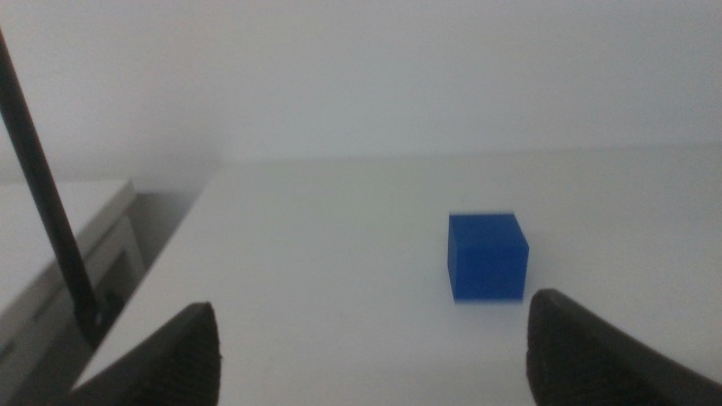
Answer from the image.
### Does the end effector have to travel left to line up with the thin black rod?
Yes.

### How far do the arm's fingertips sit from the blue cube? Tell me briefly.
265 mm, roughly.

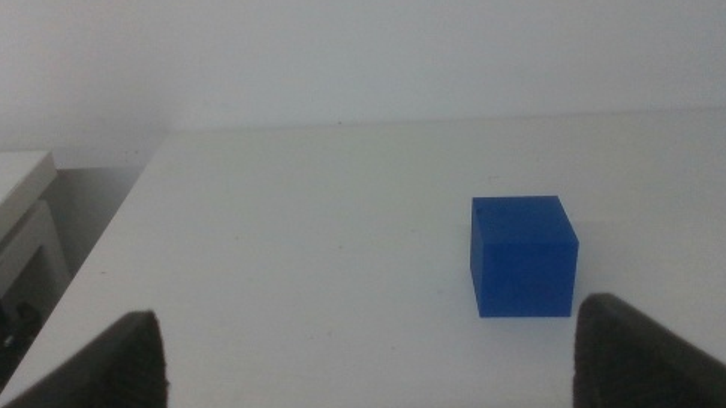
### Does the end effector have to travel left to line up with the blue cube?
No.

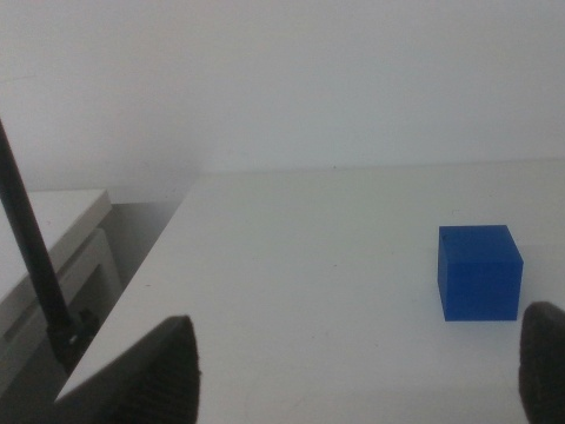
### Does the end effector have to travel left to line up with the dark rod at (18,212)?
Yes.

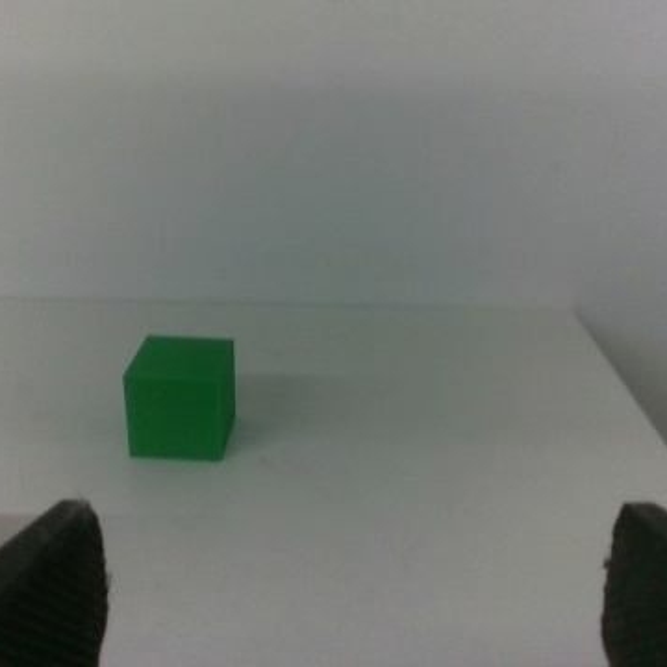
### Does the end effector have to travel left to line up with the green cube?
Yes.

